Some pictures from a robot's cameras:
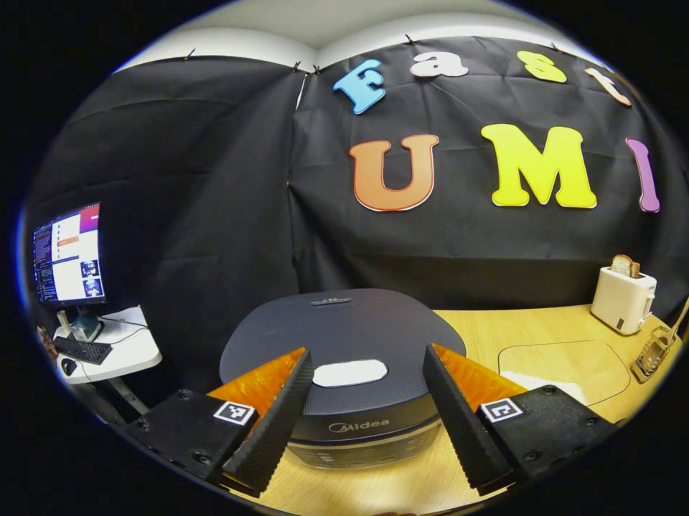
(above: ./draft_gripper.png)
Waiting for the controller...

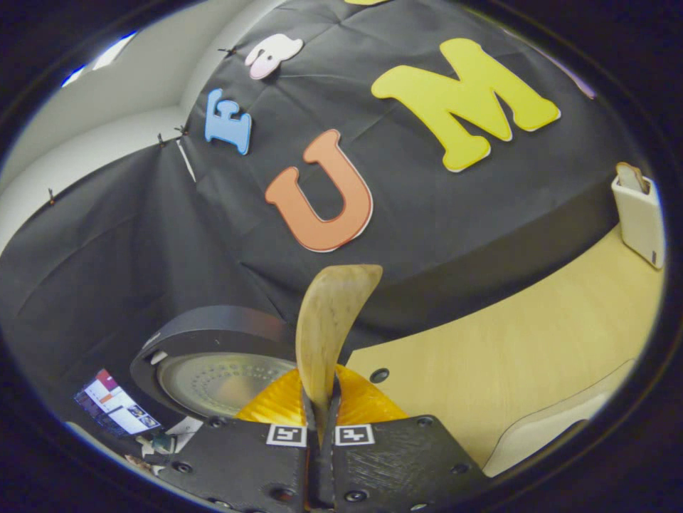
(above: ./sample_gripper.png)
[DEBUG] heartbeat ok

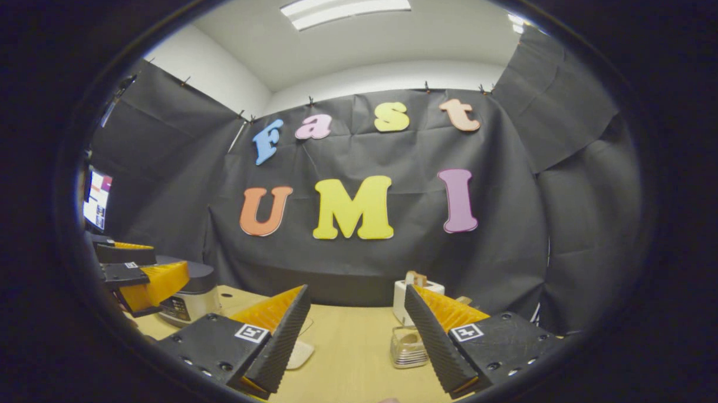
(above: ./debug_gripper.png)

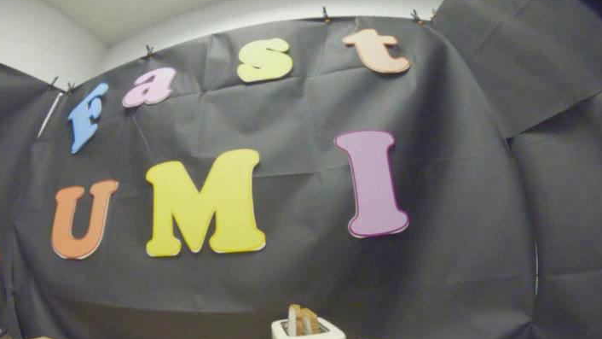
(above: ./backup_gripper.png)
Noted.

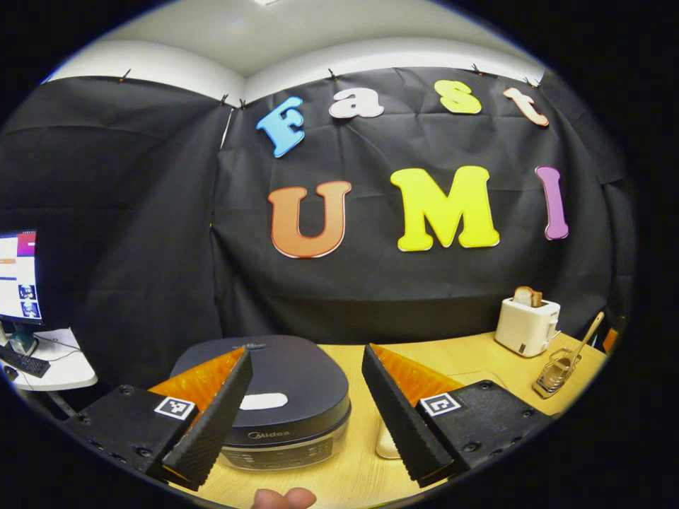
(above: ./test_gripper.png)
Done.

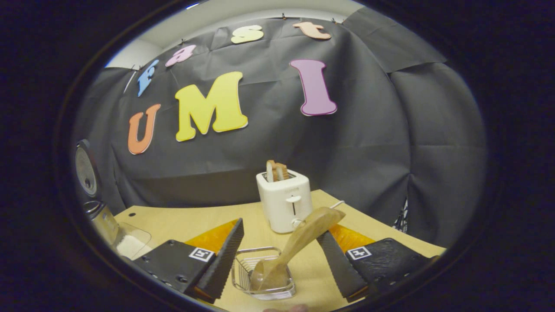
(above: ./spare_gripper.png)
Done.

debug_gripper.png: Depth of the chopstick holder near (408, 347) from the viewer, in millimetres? About 237 millimeters.
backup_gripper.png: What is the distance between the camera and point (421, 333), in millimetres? 540 millimeters from the camera.
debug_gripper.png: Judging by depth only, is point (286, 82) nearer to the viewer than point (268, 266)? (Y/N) N
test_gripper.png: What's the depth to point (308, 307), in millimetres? Maybe 747 millimeters.
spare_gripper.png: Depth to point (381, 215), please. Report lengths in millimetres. Looks like 496 millimeters.
